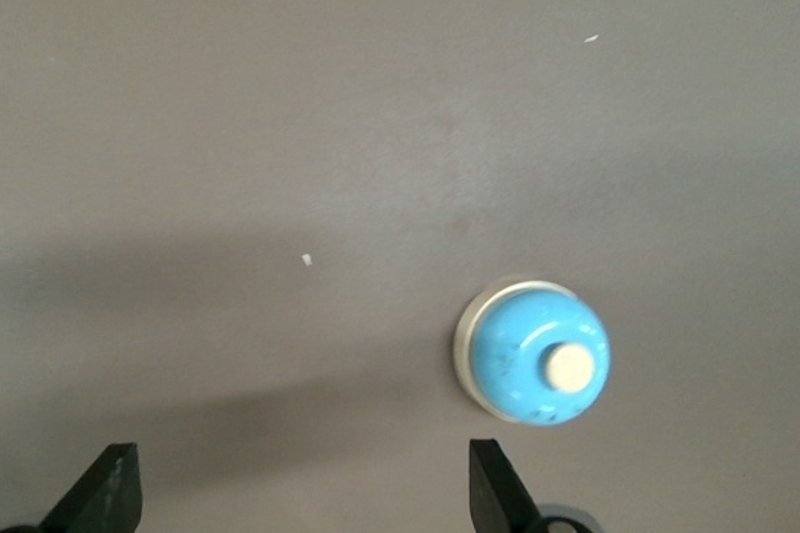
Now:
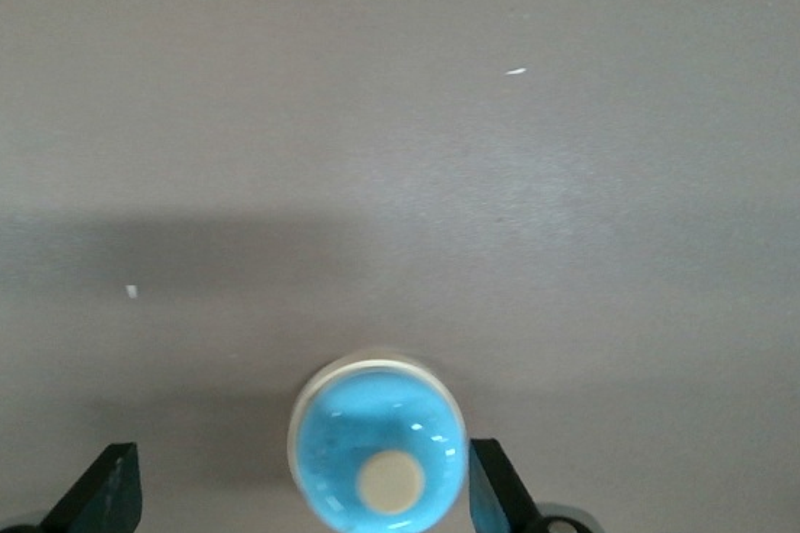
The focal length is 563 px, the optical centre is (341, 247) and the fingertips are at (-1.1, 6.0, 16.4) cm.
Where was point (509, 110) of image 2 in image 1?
[588, 70]
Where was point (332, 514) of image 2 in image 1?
[520, 407]
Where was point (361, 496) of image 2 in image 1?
[551, 382]
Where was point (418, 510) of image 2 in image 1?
[590, 387]
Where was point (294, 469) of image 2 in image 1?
[470, 386]
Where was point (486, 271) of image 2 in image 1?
[587, 202]
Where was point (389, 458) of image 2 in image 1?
[565, 349]
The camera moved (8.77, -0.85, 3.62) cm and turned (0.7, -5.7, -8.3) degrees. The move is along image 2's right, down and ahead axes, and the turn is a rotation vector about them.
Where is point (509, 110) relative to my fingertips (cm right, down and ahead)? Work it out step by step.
In image 1: (588, 70)
Lens distortion: small
Without the rotation = (588, 70) rotated by (-0.7, 5.7, 8.3) degrees = (681, 112)
Shift in x = 681 - 509 = 172 px
Pixels from centre = 681 - 341 = 340 px
Depth = (focal length × move right - pixels from centre × move ahead) / shift = (563 × 8.77 - 340 × 3.62) / 172 = (4937.51 - 1230.8) / 172 = 3706.71 / 172 = 21.6 cm
Right of the camera = (x - centre x) × depth / focal length = (509 - 341) × 21.6 / 563 = 6.4 cm
Down from the camera = (y - centre y) × depth / focal length = (110 - 247) × 21.6 / 563 = -5.3 cm
From the fingertips = (right, down, depth) - fingertips = (6.4, -5.3, 21.6) - (-1.1, 6.0, 16.4) = (7.5, -11.3, 5.2) cm
Between the fingers? no
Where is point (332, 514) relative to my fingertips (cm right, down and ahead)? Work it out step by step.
In image 1: (520, 407)
Lens distortion: small
Without the rotation = (520, 407) rotated by (-0.7, 5.7, 8.3) degrees = (558, 450)
Shift in x = 558 - 332 = 226 px
Pixels from centre = 558 - 341 = 217 px
Depth = (focal length × move right - pixels from centre × move ahead) / shift = (563 × 8.77 - 217 × 3.62) / 226 = (4937.51 - 785.54) / 226 = 4151.97 / 226 = 18.4 cm
Right of the camera = (x - centre x) × depth / focal length = (332 - 341) × 18.4 / 563 = -0.3 cm
Down from the camera = (y - centre y) × depth / focal length = (514 - 247) × 18.4 / 563 = 8.7 cm
From the fingertips = (right, down, depth) - fingertips = (-0.3, 8.7, 18.4) - (-1.1, 6.0, 16.4) = (0.8, 2.7, 2.0) cm
Between the fingers? no
